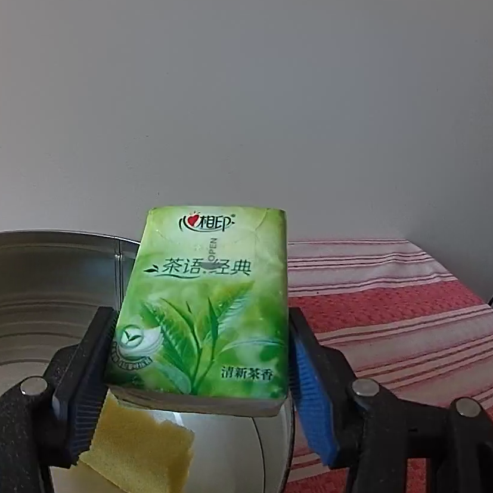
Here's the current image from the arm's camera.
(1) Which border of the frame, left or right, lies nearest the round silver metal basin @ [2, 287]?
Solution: left
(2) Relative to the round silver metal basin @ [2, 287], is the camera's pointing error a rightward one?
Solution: yes
